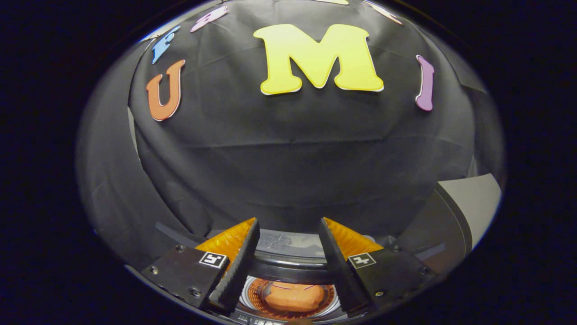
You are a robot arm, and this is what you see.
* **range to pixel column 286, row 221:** 22.4 in
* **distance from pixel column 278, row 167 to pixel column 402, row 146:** 16.6 in
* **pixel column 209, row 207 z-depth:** 23.8 in
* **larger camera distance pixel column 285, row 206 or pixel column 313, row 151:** pixel column 285, row 206
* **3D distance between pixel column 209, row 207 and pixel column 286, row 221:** 15.3 in
